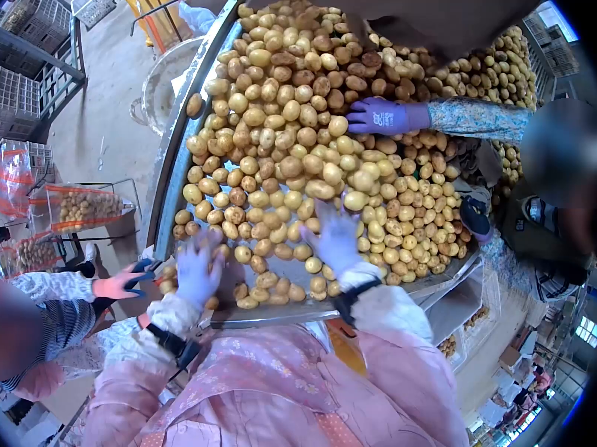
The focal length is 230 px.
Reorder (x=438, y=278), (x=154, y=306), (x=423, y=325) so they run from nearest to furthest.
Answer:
(x=423, y=325) < (x=154, y=306) < (x=438, y=278)

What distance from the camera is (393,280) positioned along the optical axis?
1.814ft

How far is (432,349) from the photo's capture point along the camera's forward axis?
0.253 meters

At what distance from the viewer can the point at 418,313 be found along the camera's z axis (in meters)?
0.323

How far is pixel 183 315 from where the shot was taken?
35.6cm

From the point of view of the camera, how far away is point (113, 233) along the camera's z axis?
105.4 centimetres

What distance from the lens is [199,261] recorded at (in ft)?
1.342

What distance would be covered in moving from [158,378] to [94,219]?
976 mm

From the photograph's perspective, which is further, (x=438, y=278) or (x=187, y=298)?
(x=438, y=278)

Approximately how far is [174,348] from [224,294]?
0.826 feet

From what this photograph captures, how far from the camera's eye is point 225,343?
0.384 m

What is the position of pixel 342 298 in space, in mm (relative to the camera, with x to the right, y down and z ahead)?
(89, 148, 433)

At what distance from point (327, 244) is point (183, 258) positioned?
30.0cm

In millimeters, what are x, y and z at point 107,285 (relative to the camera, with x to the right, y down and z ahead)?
(-470, 161, 411)

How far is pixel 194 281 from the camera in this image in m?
0.393

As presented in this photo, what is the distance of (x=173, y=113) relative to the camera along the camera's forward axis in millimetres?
402

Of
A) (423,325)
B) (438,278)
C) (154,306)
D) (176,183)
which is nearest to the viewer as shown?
(423,325)

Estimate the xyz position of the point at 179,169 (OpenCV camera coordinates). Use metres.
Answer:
(-0.269, -0.124, 0.461)

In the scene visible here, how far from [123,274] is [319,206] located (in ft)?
1.693

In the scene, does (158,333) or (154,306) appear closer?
(158,333)

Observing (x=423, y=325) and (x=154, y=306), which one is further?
(x=154, y=306)

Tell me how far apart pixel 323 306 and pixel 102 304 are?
2.963 feet

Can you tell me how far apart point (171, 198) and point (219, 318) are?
0.314 meters
